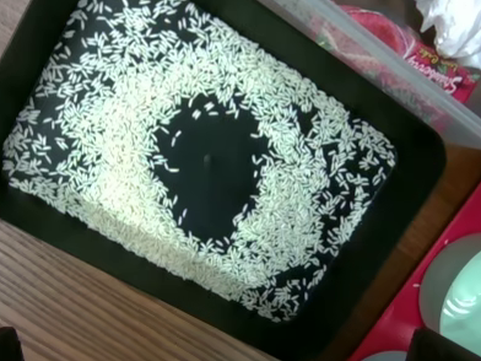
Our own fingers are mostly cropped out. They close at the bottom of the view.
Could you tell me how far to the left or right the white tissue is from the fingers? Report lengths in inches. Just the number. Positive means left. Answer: -5.9
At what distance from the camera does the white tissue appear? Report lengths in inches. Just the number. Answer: 9.8
